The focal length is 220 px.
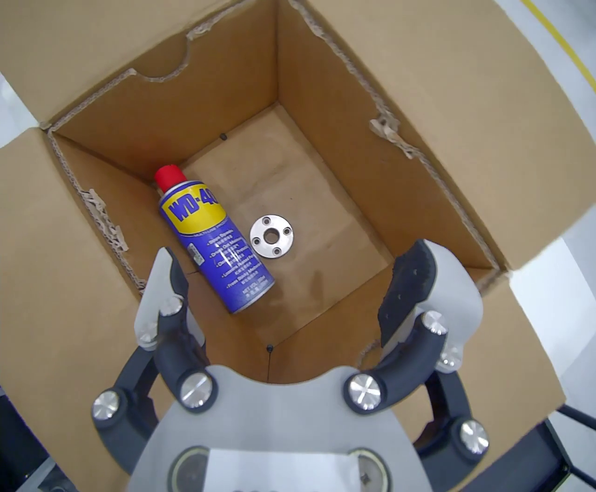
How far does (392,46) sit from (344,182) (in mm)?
163

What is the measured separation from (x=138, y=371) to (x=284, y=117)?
0.33 meters

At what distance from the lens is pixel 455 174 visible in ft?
0.52

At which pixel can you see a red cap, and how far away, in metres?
[170,178], 0.265 metres

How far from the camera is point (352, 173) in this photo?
0.27 meters

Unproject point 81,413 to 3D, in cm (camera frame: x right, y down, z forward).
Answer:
(-14.2, 11.9, 13.8)

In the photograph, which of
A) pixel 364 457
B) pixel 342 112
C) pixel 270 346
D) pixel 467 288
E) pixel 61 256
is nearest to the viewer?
pixel 364 457

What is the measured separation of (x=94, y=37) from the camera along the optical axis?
5.87 inches

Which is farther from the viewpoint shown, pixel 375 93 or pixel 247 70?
pixel 247 70

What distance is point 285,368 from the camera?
0.786 feet

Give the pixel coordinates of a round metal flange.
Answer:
(272, 236)

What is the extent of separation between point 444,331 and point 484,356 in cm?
14.4

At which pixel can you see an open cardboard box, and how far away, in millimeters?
(418, 117), 159 millimeters

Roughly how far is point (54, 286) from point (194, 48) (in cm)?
21.4

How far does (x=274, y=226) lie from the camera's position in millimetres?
289

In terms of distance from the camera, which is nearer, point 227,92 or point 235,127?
point 227,92

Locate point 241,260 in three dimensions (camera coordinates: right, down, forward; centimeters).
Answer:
(-5.4, 2.4, 25.0)

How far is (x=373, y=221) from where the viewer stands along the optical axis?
0.988 feet

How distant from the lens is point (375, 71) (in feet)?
0.53

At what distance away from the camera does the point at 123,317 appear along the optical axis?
14.9 centimetres
